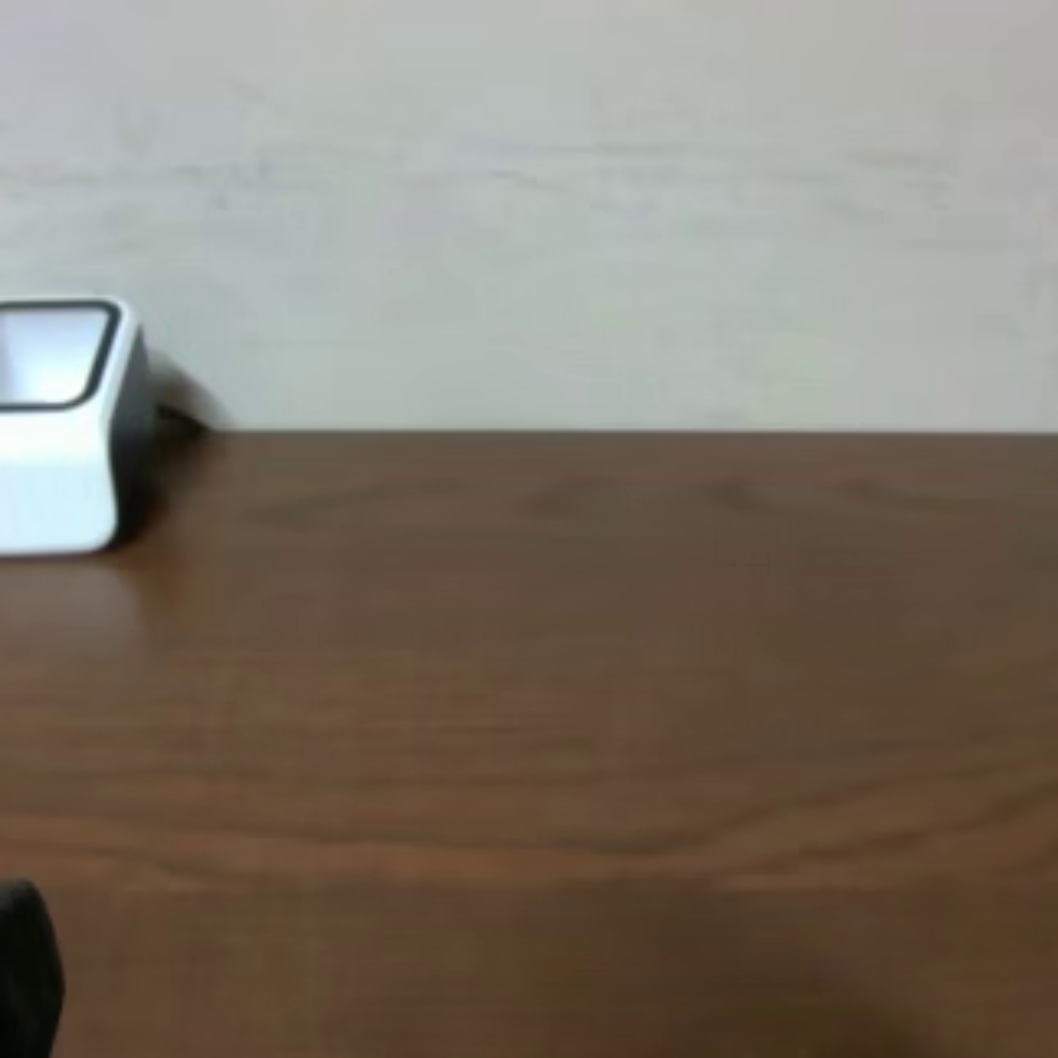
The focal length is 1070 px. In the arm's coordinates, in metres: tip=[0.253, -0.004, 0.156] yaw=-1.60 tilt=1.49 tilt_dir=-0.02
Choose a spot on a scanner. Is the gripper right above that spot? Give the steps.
Scanner: at (27, 427)
Spot straight below the gripper: below the picture
Offset right in the picture ≈ -0.243 m
Offset up in the picture ≈ 0.361 m
Picture right, in the arm's axes = (cos(yaw), sin(yaw)) = (cos(-1.60), sin(-1.60)) = (-0.029, -1.000)
Picture up, in the arm's axes = (-sin(yaw), cos(yaw)) = (1.000, -0.029)
Move = offset right × picture right + offset up × picture up = -0.243 × (-0.029, -1.000) + 0.361 × (1.000, -0.029) = (0.368, 0.233) m
New position = tip + move = (0.253, -0.004) + (0.368, 0.233) = (0.621, 0.229) m
Distance to move = √(0.368² + 0.233²) = 0.436 m
Lined up (within 0.02 m)? 0.436 ≥ 0.02, so no
